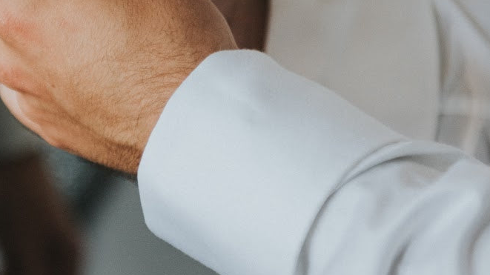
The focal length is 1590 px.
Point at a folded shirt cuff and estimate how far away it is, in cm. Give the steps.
Location: (250, 169)
Edge pixels: (211, 266), (287, 72)
Size in the image = √((287 - 211)² + (266 - 72)²) = 208 px
Actual size ≈ 9.0 cm
Distance = focal length × actual size / size in the image = 1590 × 9.0 / 208 = 68.8 cm
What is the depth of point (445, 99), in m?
0.884
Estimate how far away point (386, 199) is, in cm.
66.6
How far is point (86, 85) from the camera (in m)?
0.710
